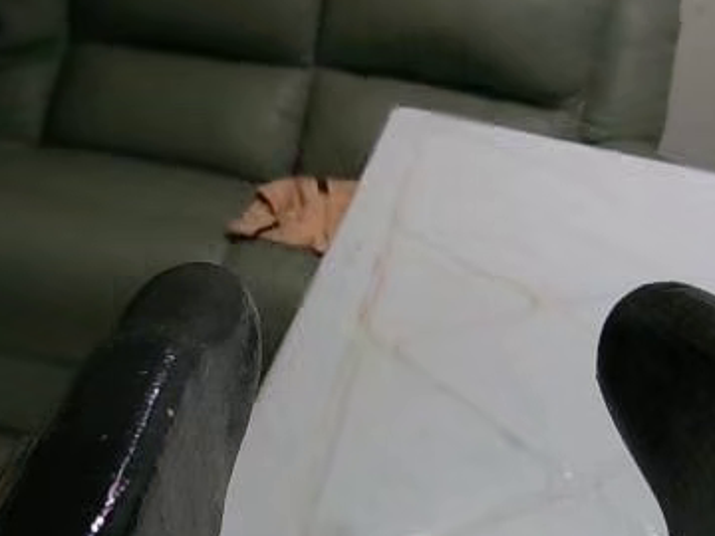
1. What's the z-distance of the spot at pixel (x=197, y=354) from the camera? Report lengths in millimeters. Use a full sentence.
The distance from the camera to the spot at pixel (x=197, y=354) is 75 millimetres.
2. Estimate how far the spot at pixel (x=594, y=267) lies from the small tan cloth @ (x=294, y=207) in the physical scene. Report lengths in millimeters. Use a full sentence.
The real-world distance between the small tan cloth @ (x=294, y=207) and the spot at pixel (x=594, y=267) is approximately 712 millimetres.
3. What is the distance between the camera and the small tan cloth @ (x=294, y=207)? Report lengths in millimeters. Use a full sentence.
The camera sees the small tan cloth @ (x=294, y=207) at a depth of 1177 millimetres.
